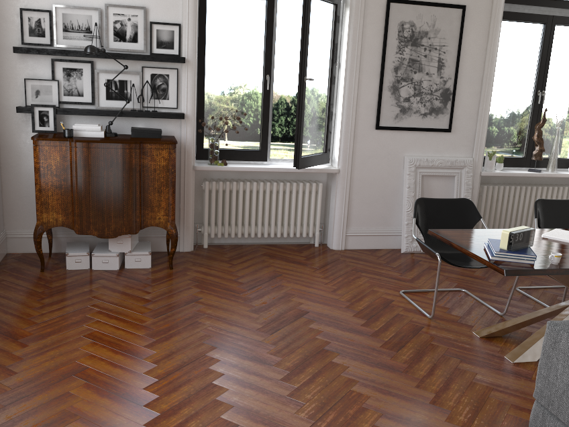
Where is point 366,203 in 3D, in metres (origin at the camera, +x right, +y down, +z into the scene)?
(0.91, -0.11, 6.59)

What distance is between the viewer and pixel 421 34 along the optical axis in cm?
630

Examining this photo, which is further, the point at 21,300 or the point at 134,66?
the point at 134,66

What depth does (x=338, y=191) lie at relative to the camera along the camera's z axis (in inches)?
255

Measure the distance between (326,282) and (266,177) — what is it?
5.47 feet

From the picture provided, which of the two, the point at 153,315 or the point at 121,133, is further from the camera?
the point at 121,133

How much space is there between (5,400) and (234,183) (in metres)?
3.52

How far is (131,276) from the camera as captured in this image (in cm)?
536

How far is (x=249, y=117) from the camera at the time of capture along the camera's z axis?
6.37 m

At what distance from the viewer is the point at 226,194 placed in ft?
20.8

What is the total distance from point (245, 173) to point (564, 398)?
430cm

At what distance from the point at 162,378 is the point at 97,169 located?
7.56 feet

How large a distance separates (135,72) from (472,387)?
4086mm

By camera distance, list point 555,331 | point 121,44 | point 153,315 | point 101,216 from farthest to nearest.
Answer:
point 121,44
point 101,216
point 153,315
point 555,331

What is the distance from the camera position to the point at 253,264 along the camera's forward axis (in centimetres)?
592

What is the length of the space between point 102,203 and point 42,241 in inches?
42.2

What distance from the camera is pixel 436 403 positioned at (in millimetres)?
3448

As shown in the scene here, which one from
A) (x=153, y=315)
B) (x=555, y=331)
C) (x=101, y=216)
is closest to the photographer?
(x=555, y=331)

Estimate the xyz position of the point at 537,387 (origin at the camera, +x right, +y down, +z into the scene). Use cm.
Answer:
(134, 93, 315)

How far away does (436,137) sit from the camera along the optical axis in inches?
260

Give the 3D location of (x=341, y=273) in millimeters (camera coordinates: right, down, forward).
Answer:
(558, 585, 5780)

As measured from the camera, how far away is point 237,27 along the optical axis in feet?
20.1

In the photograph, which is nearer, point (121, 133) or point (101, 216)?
point (101, 216)
